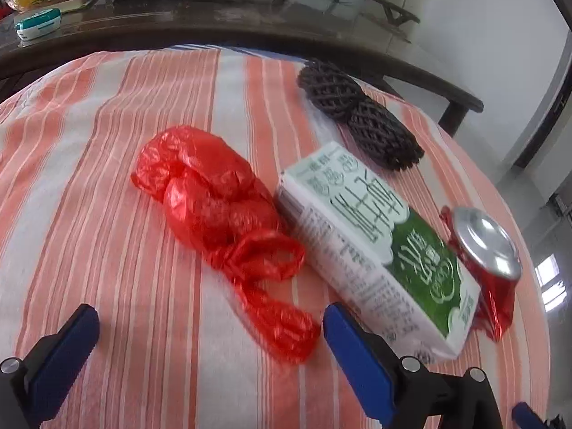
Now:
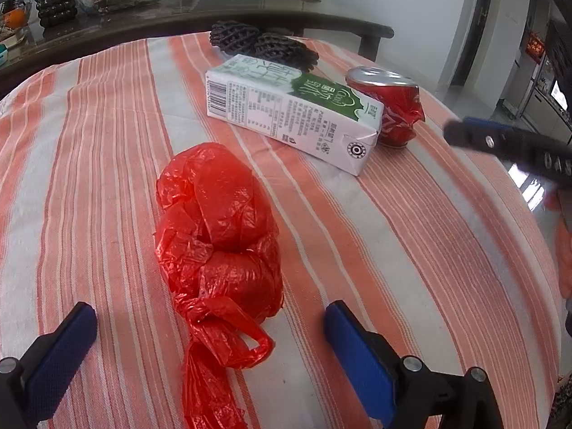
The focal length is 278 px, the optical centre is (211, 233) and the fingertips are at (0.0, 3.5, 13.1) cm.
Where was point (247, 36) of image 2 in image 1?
[345, 95]
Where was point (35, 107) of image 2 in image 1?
[54, 119]
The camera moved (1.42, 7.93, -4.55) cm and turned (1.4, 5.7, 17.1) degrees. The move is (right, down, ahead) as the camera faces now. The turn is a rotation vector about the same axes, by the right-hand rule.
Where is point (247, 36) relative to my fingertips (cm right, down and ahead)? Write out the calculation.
Match in image 1: (345, 95)
Lens distortion: too large to triangulate
Depth by eye ≈ 23.9 cm
Right of the camera ≈ 3.8 cm
Down from the camera ≈ -20.8 cm
From the fingertips = (right, down, depth) - fingertips = (3.8, -20.8, 23.9) - (0.0, 3.5, 13.1) = (3.8, -24.3, 10.8) cm
If I closed now, would that point be between the fingertips? no
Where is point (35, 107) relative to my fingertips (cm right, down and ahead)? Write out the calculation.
Match in image 1: (54, 119)
Lens distortion: too large to triangulate
Depth by eye ≈ 21.3 cm
Right of the camera ≈ -17.4 cm
Down from the camera ≈ -12.4 cm
From the fingertips = (right, down, depth) - fingertips = (-17.4, -12.4, 21.3) - (0.0, 3.5, 13.1) = (-17.4, -15.9, 8.2) cm
If I closed now, would that point be between the fingertips? no
